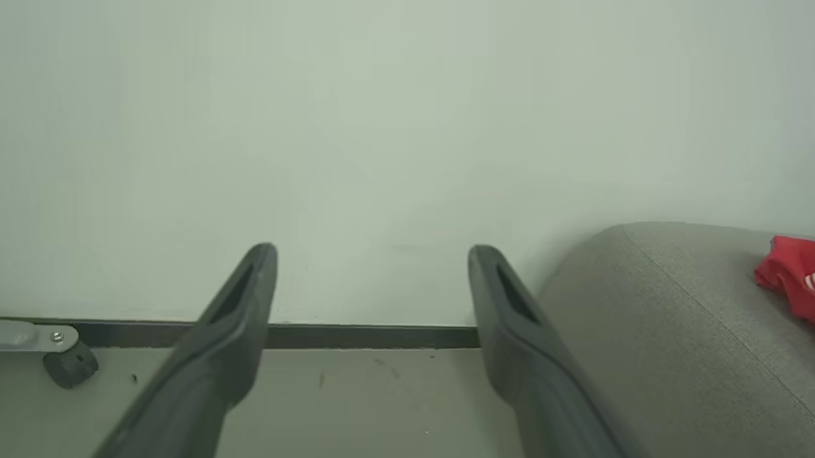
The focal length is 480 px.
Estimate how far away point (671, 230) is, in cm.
68.2
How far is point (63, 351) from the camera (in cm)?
62.7
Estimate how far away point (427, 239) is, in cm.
73.5
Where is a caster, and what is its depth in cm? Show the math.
Position in the image: (72, 365)
Opposite edges: (49, 376), (93, 354)
Apparent size = √((93 - 49)² + (376 - 354)²) = 49 px
True size ≈ 6.6 cm
Distance = focal length · true size / apparent size = 480 · 6.6 / 49 = 64.7 cm
